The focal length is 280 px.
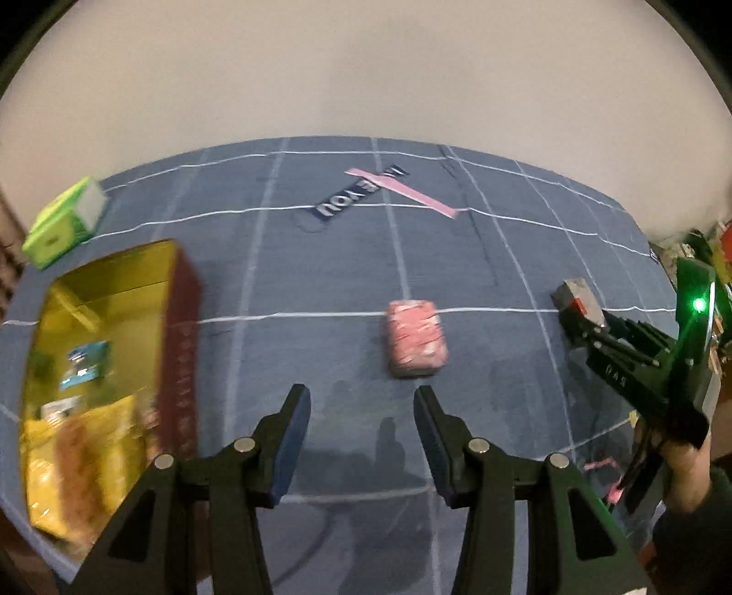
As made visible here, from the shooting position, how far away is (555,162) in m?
0.371

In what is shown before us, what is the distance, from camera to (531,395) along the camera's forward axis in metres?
0.180

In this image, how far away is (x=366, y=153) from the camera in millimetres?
328

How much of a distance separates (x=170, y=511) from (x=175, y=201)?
13.45 inches

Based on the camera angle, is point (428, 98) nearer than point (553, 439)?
No

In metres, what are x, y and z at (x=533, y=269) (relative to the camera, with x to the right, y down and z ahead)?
(0.177, -0.047, 0.246)

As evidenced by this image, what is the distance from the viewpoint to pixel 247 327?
0.632 feet

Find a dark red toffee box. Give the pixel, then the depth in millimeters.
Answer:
(183, 330), 159 millimeters

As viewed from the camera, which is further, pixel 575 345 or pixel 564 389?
pixel 575 345

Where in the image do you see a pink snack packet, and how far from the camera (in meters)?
[416,336], 0.173 meters

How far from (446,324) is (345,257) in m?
0.099

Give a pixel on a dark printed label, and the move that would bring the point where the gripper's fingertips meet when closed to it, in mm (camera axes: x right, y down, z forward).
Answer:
[338,201], offset (-23, -152, 139)

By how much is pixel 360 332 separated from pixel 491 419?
0.368ft

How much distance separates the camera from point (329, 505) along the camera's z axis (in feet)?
0.451

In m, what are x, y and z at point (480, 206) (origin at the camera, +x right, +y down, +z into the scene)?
(0.139, -0.127, 0.289)

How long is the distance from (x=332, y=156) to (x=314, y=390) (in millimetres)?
290

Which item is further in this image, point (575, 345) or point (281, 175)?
point (281, 175)

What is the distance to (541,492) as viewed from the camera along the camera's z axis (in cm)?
5.5

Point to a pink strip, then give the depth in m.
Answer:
[402,190], 0.288 m

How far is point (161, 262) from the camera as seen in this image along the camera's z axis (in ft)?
0.611

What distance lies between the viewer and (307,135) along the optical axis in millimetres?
349

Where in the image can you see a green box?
(63,224)
